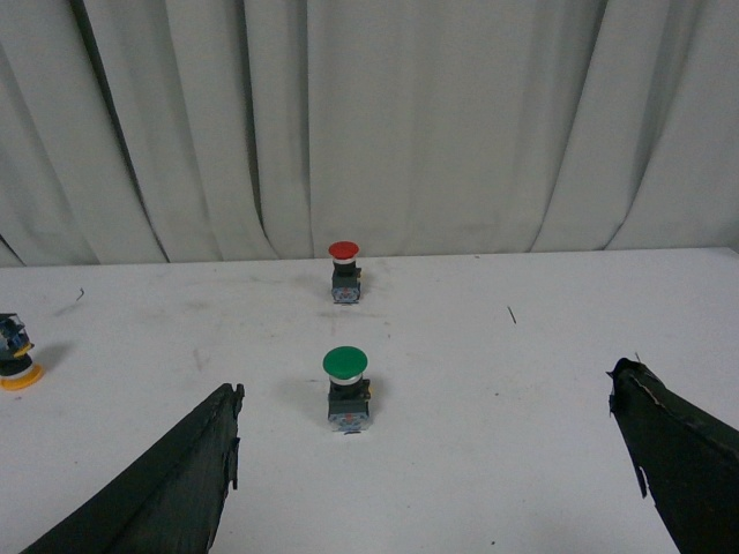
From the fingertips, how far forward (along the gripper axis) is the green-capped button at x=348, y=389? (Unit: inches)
~8.8 in
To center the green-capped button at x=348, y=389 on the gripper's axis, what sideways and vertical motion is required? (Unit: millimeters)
28 mm to the left, 210 mm down
